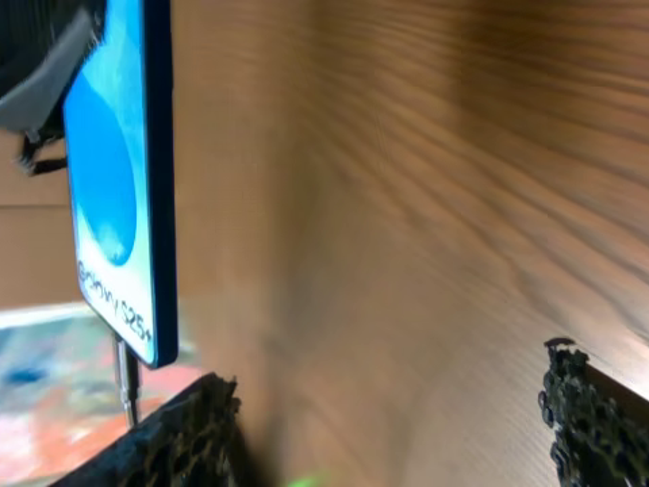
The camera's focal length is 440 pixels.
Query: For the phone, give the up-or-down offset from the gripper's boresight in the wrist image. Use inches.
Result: up 2.2 inches
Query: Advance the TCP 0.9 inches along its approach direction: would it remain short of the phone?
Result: yes
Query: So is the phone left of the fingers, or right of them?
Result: left
